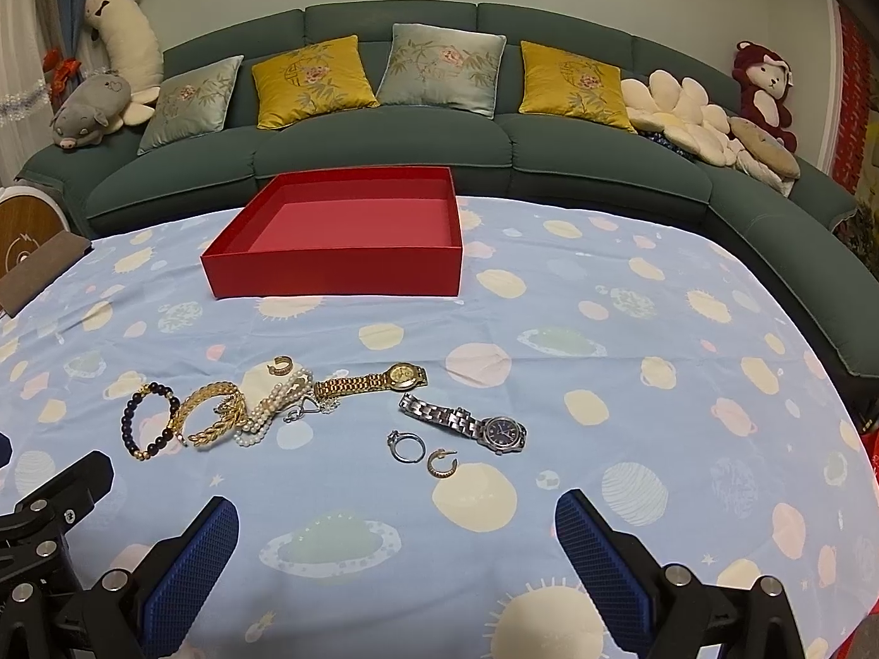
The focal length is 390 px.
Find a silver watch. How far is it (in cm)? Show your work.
Position in the image: (503, 435)
Endpoints: (403, 412), (525, 440)
Apparent span = sqrt((525 - 403)^2 + (440 - 412)^2) = 125 px
Physical span: about 8.0 cm
Distance = focal length * physical span / apparent span = 390 * 8.0 / 125 = 25.0 cm
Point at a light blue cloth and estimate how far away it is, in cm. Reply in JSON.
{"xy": [394, 628], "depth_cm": 16.2}
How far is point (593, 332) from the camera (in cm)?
30.0
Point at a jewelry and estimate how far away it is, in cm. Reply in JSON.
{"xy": [159, 443], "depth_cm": 24.0}
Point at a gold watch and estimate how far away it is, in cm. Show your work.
Position in the image: (401, 378)
Endpoints: (312, 387), (426, 374)
Apparent span = sqrt((426 - 312)^2 + (387 - 374)^2) = 115 px
Physical span: about 8.0 cm
Distance = focal length * physical span / apparent span = 390 * 8.0 / 115 = 27.1 cm
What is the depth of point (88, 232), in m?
1.015
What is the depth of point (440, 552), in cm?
18.8
